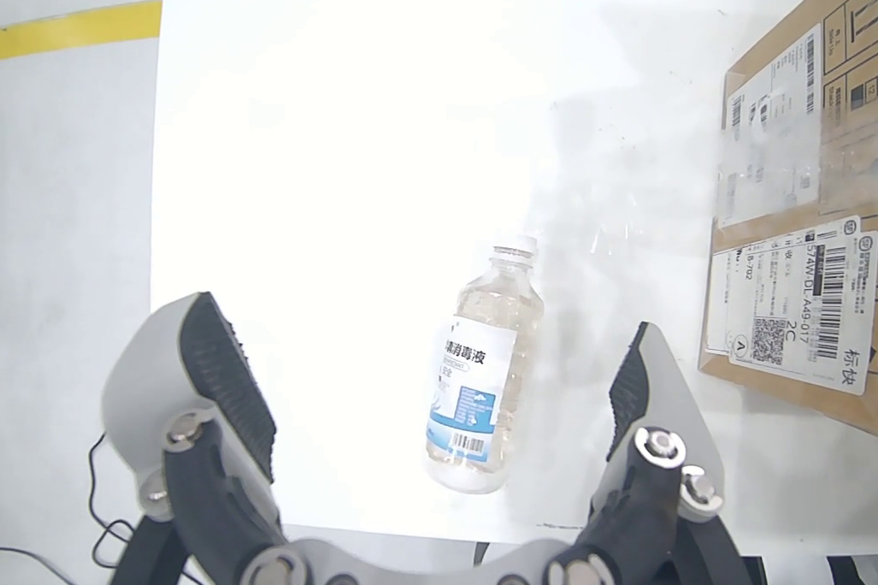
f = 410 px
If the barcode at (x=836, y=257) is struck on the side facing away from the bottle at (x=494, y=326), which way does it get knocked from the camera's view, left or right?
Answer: left
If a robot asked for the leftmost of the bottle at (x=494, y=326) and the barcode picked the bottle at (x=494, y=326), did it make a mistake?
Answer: no
